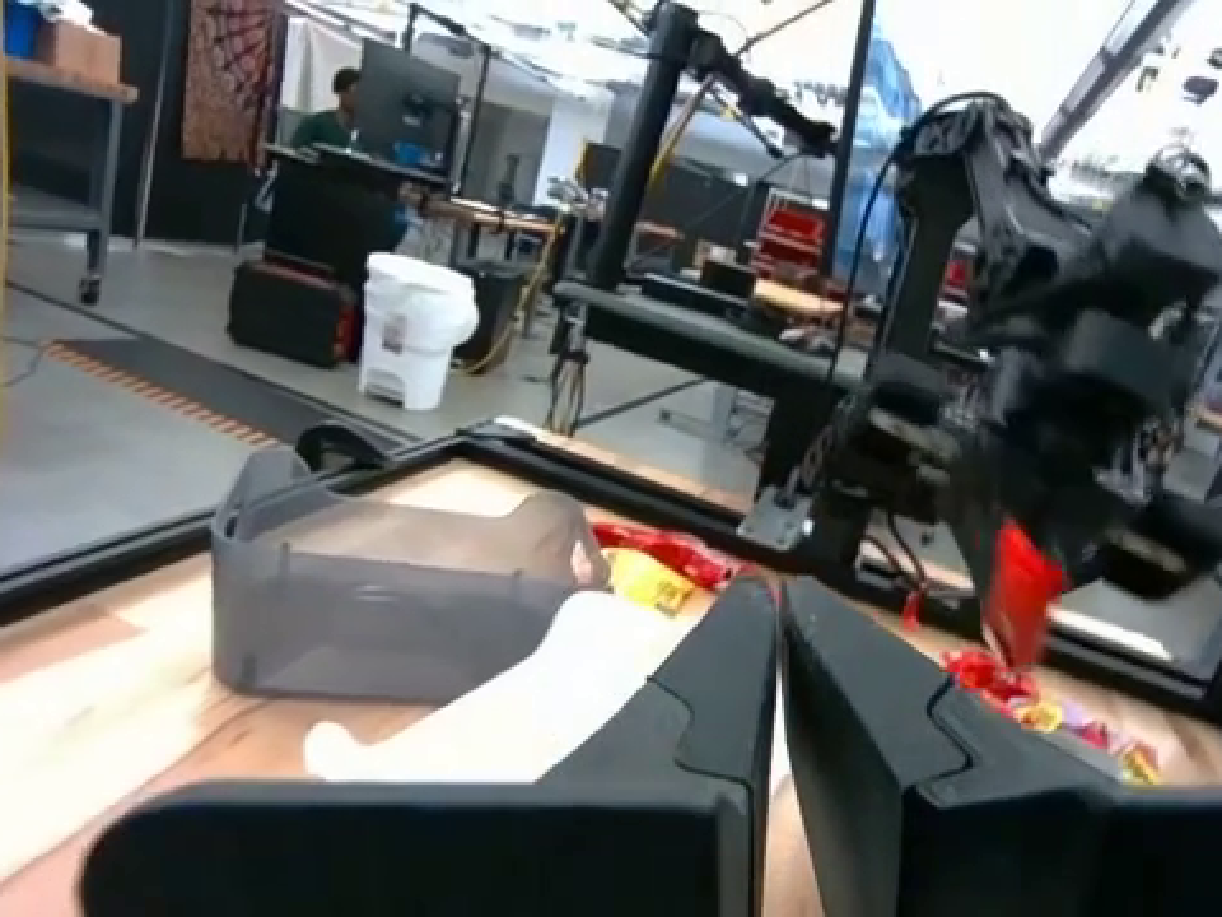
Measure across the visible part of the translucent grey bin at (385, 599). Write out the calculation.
Actual span: about 16.5 cm
Edge pixels: (216, 568), (574, 592)
Span in the image = sqrt((574 - 216)^2 + (592 - 568)^2) = 359 px
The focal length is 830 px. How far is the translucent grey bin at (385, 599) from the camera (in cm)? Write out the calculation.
Depth = focal length * actual span / span in the image = 830 * 16.5 / 359 = 38.1 cm
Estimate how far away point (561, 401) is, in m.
1.334
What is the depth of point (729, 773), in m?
0.059
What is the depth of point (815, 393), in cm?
106.9
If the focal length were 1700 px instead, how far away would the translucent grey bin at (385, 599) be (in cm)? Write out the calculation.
Depth = focal length * actual span / span in the image = 1700 * 16.5 / 359 = 78.1 cm
